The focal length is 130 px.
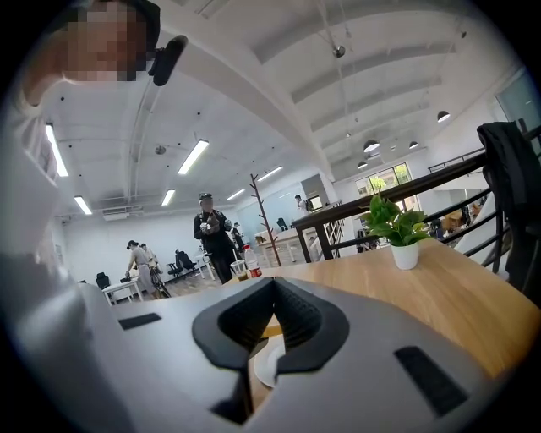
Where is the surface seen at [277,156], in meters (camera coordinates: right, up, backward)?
(0.219, 2.544, -5.333)

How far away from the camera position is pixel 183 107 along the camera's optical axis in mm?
1790

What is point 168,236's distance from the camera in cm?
465.0

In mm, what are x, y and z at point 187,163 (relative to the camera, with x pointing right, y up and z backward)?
(-1855, 1109, -2366)

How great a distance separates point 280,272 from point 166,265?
19.858ft

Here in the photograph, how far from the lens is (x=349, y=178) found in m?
6.241

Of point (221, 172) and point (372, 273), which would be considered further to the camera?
point (221, 172)

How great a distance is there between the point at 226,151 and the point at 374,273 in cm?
456.2

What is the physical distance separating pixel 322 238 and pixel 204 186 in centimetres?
603.9

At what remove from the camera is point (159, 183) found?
12.154ft

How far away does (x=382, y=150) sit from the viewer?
5.013m

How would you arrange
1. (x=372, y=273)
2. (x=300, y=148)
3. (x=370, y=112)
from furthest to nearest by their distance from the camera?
(x=370, y=112), (x=300, y=148), (x=372, y=273)

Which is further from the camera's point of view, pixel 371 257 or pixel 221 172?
pixel 221 172

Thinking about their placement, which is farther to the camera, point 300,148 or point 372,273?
point 300,148

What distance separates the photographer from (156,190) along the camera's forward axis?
3.984 metres

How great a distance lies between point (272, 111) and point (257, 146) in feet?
10.967

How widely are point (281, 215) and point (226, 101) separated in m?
4.870

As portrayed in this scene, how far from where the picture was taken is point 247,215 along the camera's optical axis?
6191mm

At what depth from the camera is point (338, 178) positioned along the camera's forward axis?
21.351 feet

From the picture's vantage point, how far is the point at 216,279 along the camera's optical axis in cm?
330.3

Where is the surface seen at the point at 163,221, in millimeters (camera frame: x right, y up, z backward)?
(-4734, -318, -4555)

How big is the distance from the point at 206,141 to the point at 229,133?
137.0 cm

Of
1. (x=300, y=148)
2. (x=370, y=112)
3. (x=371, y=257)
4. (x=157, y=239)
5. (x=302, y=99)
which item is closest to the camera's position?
(x=371, y=257)
